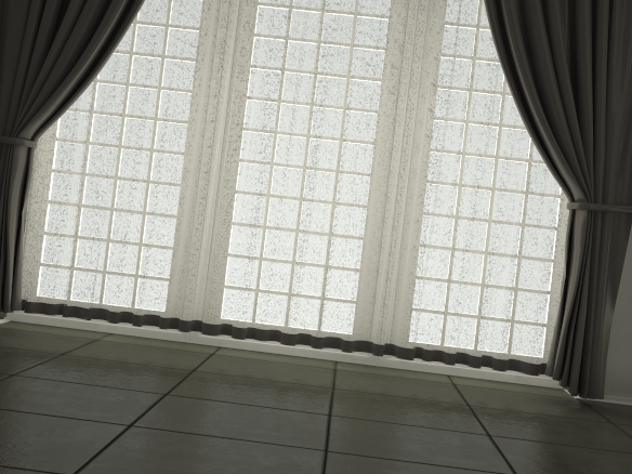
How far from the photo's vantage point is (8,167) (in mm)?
4529

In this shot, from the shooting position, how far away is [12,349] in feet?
13.8

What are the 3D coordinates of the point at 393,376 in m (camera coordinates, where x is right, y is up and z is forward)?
(0.38, -0.69, 4.76)

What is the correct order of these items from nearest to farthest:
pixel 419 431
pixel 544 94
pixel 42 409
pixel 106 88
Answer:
pixel 42 409
pixel 419 431
pixel 544 94
pixel 106 88

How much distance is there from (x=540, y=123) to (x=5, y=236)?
258 centimetres

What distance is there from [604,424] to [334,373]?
1.25 meters

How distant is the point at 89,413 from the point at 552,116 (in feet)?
8.42

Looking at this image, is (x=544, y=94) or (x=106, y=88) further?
(x=106, y=88)

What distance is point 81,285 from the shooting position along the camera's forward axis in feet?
15.7

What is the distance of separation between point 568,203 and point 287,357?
162 centimetres

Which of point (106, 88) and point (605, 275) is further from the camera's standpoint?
point (106, 88)

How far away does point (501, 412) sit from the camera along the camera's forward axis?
4059 mm

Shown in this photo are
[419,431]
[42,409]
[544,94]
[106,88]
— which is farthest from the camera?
[106,88]

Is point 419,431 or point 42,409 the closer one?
point 42,409

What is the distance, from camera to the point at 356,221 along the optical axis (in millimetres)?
4776

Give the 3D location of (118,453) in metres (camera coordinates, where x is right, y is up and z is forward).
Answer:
(-0.54, -0.59, 2.64)

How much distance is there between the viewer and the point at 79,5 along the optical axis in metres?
4.56

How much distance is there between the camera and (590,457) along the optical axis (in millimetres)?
3359

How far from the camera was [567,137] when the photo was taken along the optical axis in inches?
175

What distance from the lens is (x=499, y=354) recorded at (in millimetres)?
4663

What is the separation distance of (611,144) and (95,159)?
2.53m

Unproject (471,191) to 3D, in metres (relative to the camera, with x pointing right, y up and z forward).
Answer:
(0.76, 0.23, 4.68)

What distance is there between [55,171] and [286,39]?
133 cm
